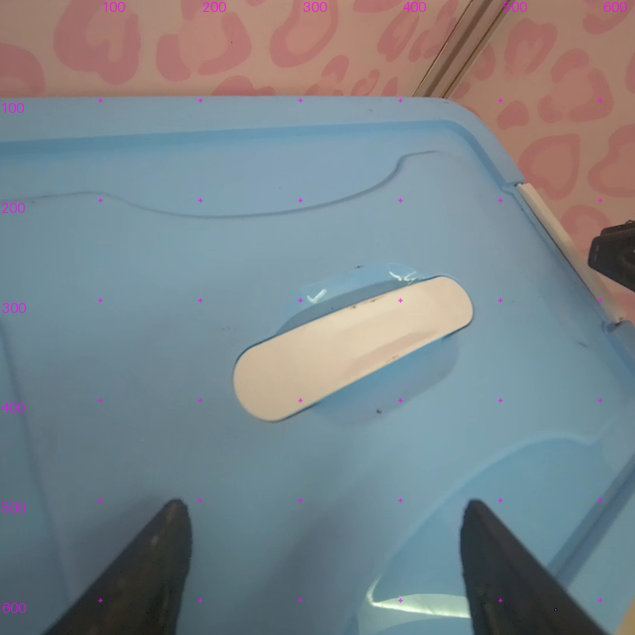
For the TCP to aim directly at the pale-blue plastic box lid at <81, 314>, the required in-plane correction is 7 centimeters to the left and 3 centimeters up.
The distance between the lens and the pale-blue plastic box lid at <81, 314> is 11 centimeters.
